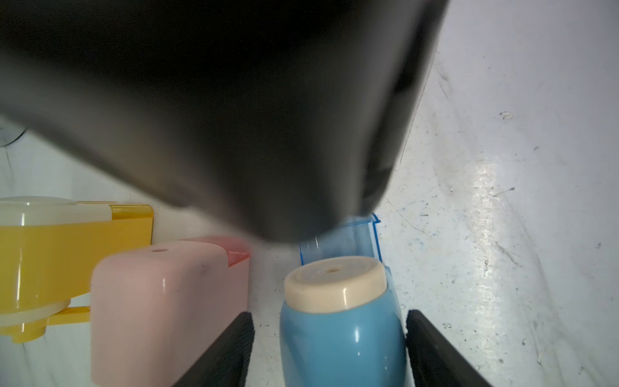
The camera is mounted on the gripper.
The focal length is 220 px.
the blue pencil sharpener @ [341, 335] camera range (cm): 6.8
point-to-point distance the blue pencil sharpener @ [341, 335]–point [501, 316] (cm): 13.4
point [464, 164] depth estimate (cm): 14.2
point [153, 313] distance to camera (cm): 10.2
sensor-to-point [505, 69] distance (cm): 13.7
point [392, 337] ↔ point [464, 164] distance (cm): 11.7
point [222, 234] observed depth (cm): 17.6
